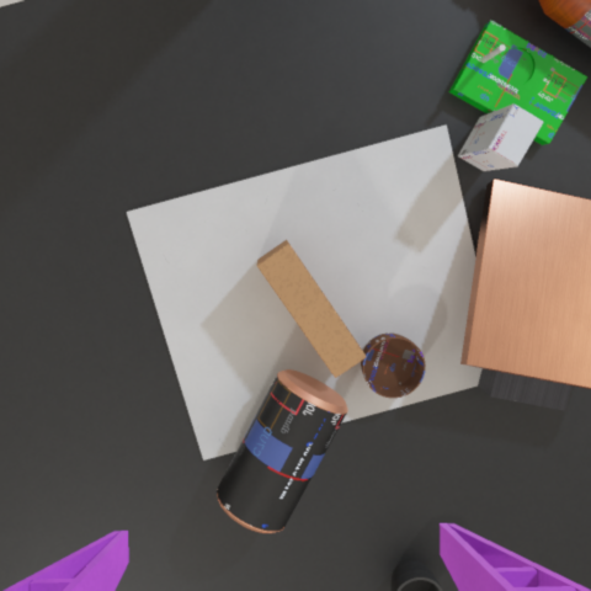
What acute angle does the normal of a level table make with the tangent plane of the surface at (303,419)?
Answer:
85°
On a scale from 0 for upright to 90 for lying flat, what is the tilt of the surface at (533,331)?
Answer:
74°
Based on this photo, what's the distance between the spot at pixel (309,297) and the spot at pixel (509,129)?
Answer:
7.5in
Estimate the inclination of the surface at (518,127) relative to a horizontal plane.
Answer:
0°
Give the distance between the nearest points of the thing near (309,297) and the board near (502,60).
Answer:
7.2in
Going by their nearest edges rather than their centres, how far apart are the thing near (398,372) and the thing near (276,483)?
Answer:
0.9in
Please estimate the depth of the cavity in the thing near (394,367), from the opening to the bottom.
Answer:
0.9in
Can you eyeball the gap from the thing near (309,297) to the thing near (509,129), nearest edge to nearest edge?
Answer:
6.3in
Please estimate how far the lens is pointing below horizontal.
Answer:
81°
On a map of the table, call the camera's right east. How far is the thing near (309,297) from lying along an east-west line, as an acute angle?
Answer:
56°
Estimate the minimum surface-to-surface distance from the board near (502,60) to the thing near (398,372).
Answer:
7.8in
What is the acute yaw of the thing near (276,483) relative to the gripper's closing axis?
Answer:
62°
